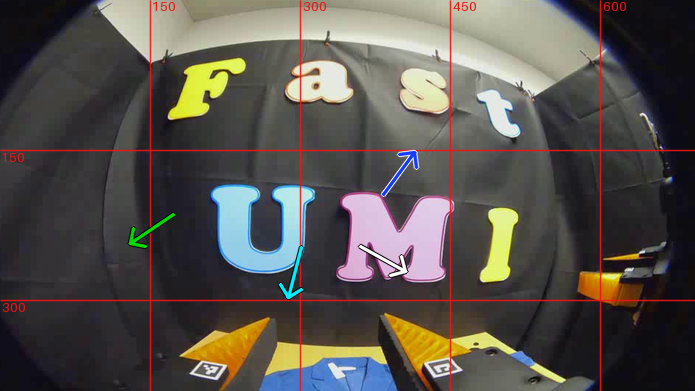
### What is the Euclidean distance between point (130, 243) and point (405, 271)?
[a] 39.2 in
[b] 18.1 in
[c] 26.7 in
a

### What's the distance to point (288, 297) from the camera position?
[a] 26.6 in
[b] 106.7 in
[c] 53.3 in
a

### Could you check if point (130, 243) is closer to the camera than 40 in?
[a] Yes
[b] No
a

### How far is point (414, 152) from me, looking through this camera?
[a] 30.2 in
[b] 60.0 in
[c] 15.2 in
a

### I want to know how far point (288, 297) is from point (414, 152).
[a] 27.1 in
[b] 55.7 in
a

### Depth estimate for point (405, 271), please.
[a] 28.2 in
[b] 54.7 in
a

